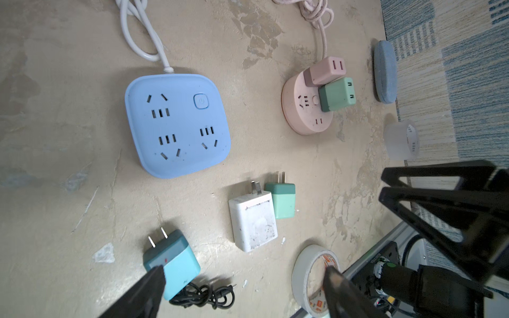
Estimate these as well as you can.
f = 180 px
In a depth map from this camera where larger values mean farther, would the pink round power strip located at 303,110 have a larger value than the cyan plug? Yes.
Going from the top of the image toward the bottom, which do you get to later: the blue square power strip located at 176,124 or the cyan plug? The cyan plug.
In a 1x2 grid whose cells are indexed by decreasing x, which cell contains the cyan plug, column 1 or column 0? Column 1.
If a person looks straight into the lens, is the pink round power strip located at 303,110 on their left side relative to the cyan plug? Yes.
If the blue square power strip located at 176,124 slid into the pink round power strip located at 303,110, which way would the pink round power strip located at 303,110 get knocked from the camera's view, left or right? Right.
